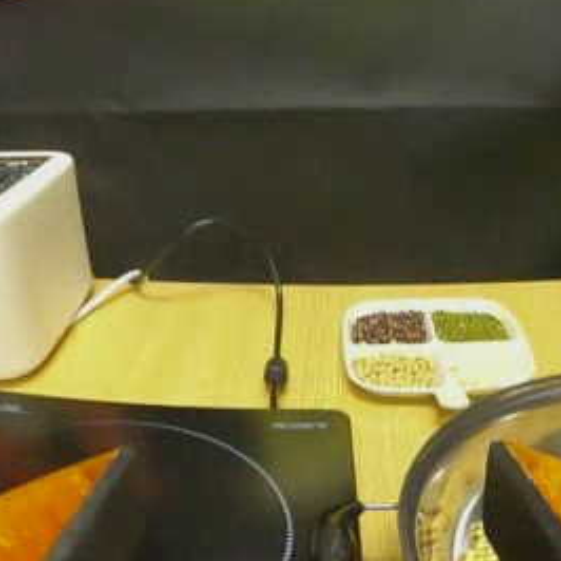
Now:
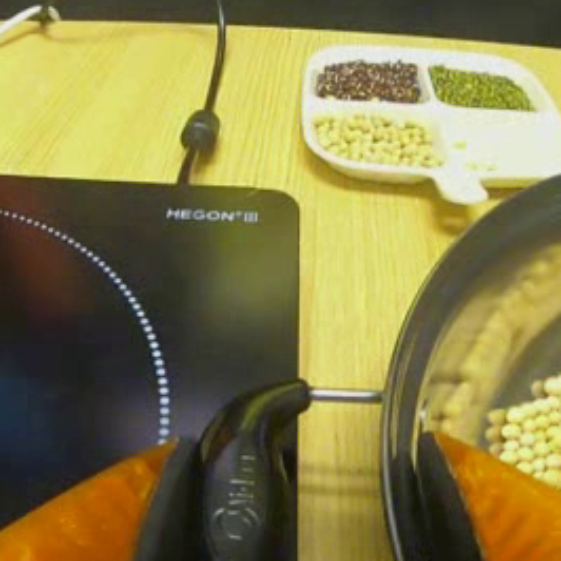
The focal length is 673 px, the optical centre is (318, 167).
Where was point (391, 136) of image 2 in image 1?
[406, 367]
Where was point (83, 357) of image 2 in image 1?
[244, 509]
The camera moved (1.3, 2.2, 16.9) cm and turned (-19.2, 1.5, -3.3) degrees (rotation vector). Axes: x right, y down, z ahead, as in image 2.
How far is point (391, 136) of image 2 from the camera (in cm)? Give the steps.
In image 1: (406, 367)
Lens distortion: too large to triangulate
Depth: about 33.6 cm
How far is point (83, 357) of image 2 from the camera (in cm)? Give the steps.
In image 1: (244, 509)
Lens distortion: too large to triangulate
Depth: about 17.8 cm
